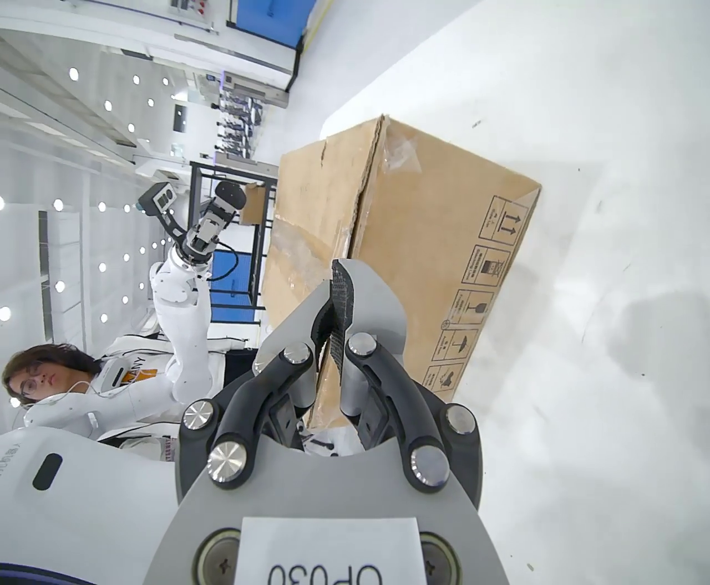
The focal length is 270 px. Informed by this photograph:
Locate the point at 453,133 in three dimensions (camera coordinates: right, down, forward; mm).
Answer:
(135, -183, 309)

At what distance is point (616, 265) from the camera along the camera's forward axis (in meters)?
0.16

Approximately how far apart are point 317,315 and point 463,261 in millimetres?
154

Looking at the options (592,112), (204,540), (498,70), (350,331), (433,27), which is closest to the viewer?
(204,540)

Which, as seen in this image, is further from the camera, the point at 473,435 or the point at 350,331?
the point at 350,331

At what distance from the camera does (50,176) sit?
11.255ft

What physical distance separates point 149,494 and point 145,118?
21.410ft

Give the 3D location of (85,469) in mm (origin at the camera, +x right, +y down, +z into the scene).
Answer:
(-409, 296, 392)

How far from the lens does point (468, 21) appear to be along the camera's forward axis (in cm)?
28.9

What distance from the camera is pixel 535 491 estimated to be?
198mm

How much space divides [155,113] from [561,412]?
682.8cm

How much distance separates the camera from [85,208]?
4.16 metres

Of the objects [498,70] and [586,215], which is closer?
[586,215]

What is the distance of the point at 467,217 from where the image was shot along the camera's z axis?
196 mm

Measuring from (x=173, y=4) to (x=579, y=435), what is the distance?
4862 millimetres

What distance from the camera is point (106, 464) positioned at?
42.0 cm

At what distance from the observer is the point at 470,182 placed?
7.26 inches

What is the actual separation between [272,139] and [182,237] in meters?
4.96

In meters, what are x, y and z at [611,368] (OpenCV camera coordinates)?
(0.183, 0.056, 0.162)

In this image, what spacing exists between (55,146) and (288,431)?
557.0 cm

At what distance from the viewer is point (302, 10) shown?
123.61 inches

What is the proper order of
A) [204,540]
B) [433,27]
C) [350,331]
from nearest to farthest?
[204,540] < [350,331] < [433,27]

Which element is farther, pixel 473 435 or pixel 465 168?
pixel 465 168
